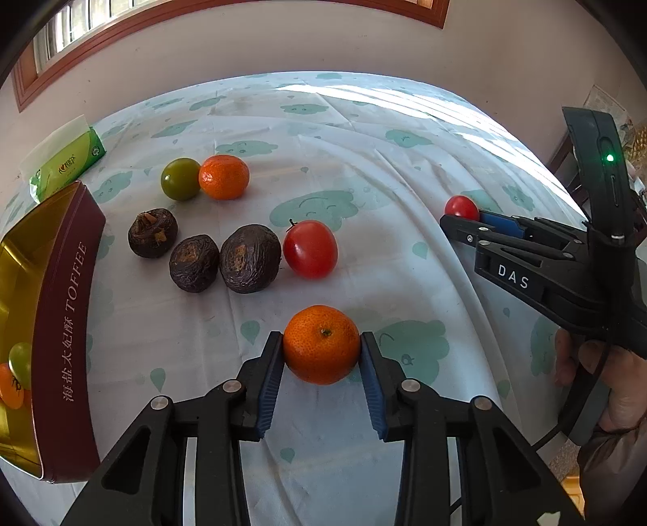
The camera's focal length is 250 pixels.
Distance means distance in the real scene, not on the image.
Between pixel [237, 185] and pixel [231, 96], the distance is 29.2 cm.
Seen from the camera, pixel [288, 270] lies at a depth of 15.6 cm.
Pixel [231, 96] sits 32.2 cm from the camera.
The actual distance between pixel [356, 158] and pixel [288, 338] is close to 19.2 cm.
The depth of pixel [136, 377] is 10.9 cm.
The 3D distance between pixel [136, 377] and pixel [288, 270] comes to 11.9 cm.
